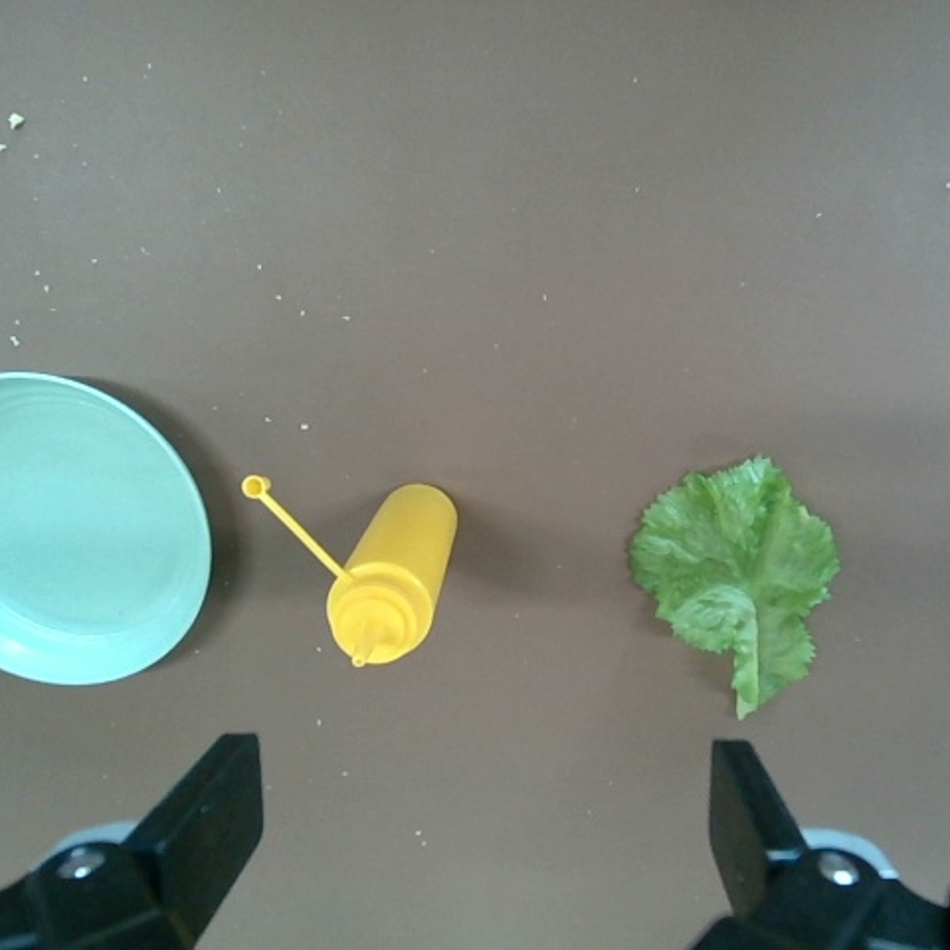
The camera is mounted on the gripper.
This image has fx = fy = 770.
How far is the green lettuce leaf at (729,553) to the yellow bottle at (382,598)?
0.231 meters
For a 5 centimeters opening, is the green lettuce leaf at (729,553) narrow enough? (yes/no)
no
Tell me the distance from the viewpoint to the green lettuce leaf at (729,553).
0.471 meters
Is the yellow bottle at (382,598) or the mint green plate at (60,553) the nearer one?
the yellow bottle
